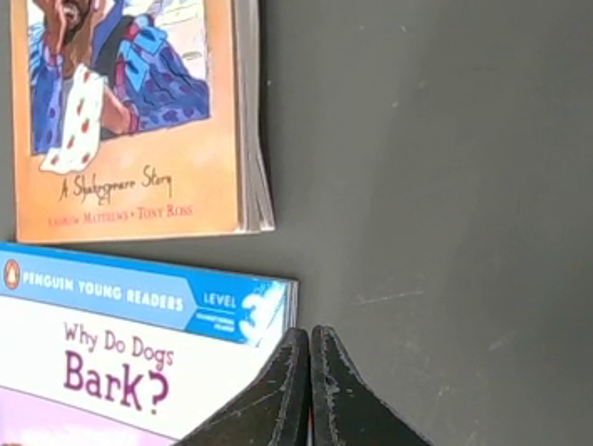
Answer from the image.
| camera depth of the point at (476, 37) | 19.5 centimetres. |
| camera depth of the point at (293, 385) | 10.5 centimetres. |
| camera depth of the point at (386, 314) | 20.7 centimetres. |
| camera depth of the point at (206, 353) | 23.4 centimetres. |
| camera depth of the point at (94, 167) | 26.0 centimetres. |
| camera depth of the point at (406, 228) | 20.4 centimetres. |
